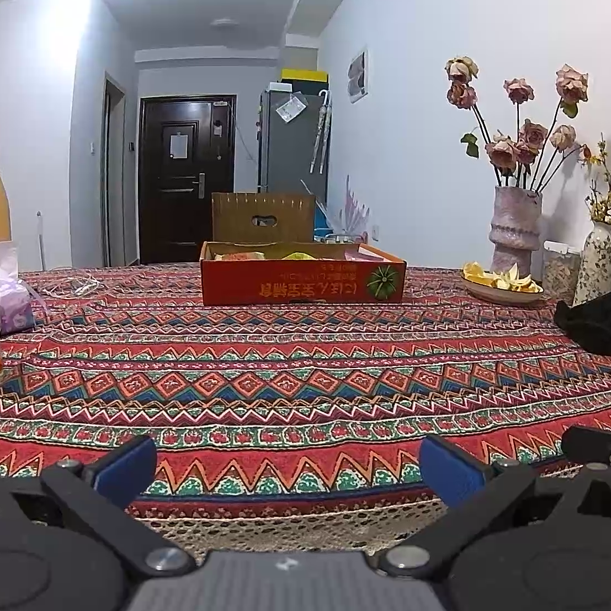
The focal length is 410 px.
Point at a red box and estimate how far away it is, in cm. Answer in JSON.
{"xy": [278, 279], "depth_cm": 62.0}
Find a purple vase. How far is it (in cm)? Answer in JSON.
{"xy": [514, 234], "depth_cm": 85.6}
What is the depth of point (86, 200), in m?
2.955
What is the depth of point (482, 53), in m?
1.030
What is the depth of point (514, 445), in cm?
28.3
